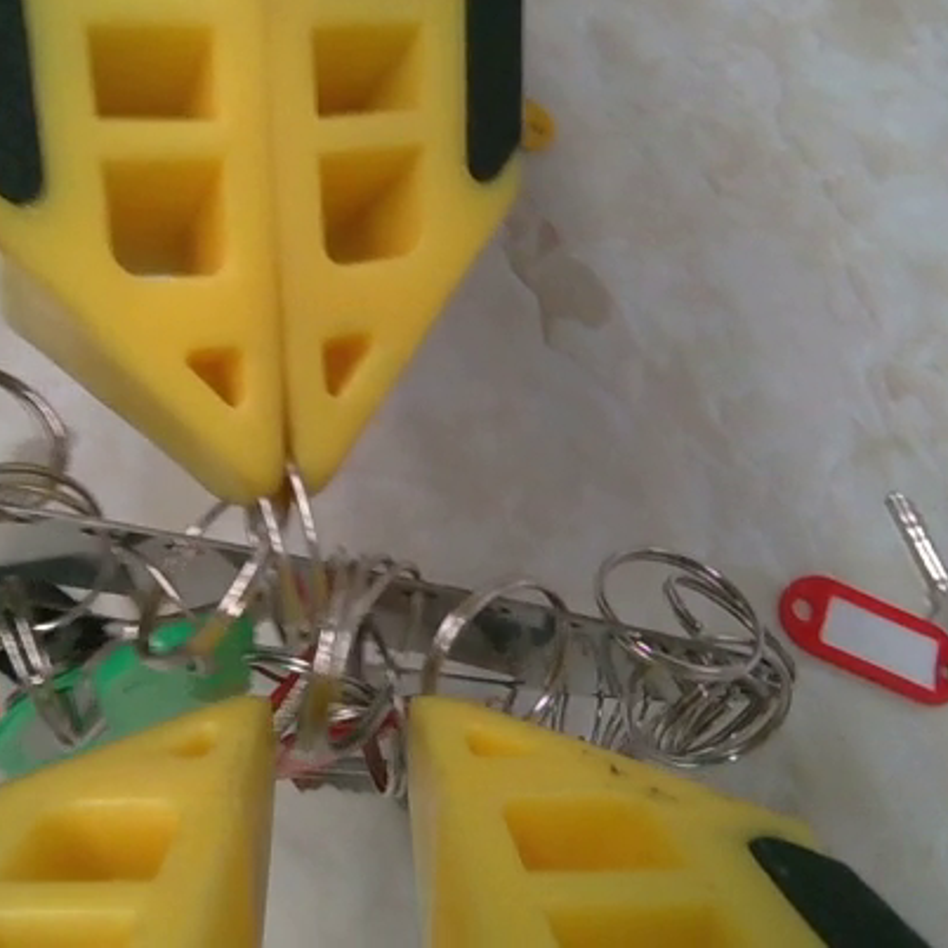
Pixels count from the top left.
(1) Give the horizontal offset in the image from the fingertips to the loose key at pixel <869, 637>. [inches]
Solution: 5.4 to the right
(2) Is the loose key at pixel <869, 637> still farther away than 9 inches along the line the tool tip is pointing? Reply YES or NO.
Solution: NO
